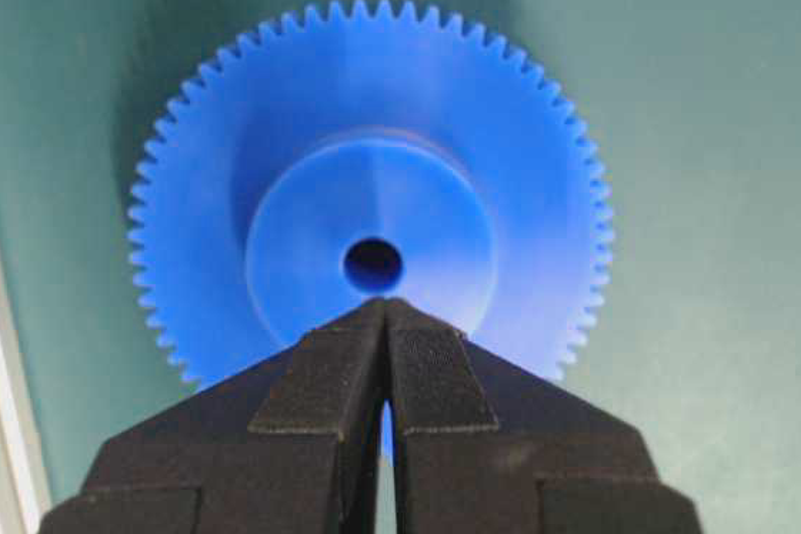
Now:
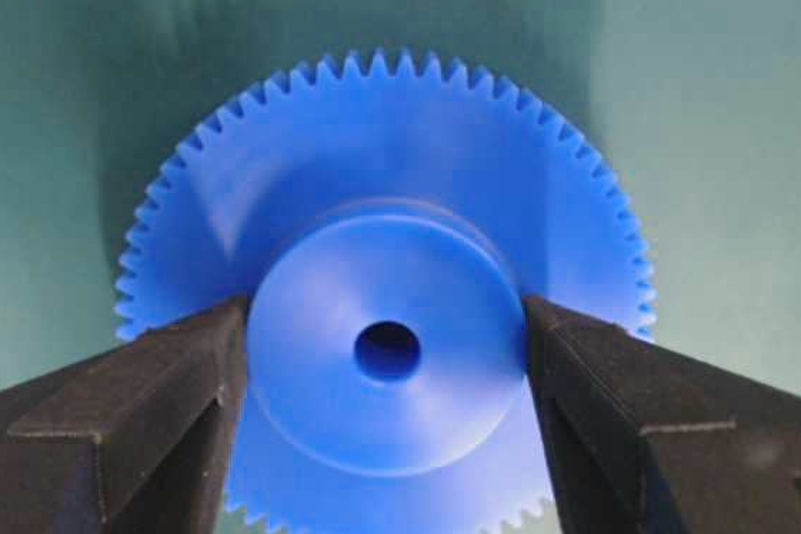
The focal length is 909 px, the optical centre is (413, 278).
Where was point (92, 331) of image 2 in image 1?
[104, 250]
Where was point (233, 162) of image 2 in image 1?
[233, 82]
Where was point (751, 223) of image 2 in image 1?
[698, 149]
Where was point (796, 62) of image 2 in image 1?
[733, 0]
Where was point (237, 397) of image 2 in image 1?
moved
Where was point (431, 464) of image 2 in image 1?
hidden
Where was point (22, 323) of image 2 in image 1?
[41, 242]
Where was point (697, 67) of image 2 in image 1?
[646, 6]
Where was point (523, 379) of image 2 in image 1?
moved
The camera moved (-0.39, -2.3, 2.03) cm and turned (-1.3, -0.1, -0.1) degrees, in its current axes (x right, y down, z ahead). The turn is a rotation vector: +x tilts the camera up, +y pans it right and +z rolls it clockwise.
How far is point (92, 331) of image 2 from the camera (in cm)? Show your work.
In image 1: (104, 250)
Lens distortion: small
With the camera's turn undone = (104, 250) rotated by (1.3, 0.1, 0.1) degrees = (106, 229)
Shift in y = 229 - 331 = -102 px
Pixels from centre = 229 - 278 = -49 px
Depth = (focal length * move down - pixels from centre * move ahead) / shift = (909 * (-2.3) - (-49) * 2.03) / (-102) = (-2090.7 - (-99.47)) / (-102) = -1991.23 / (-102) = 19.5 cm
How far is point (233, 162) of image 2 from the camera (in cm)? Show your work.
In image 1: (233, 82)
Lens distortion: small
With the camera's turn undone = (233, 82) rotated by (1.3, 0.1, 0.1) degrees = (234, 60)
Shift in y = 60 - 162 = -102 px
Pixels from centre = 60 - 278 = -218 px
Depth = (focal length * move down - pixels from centre * move ahead) / shift = (909 * (-2.3) - (-218) * 2.03) / (-102) = (-2090.7 - (-442.54)) / (-102) = -1648.16 / (-102) = 16.2 cm
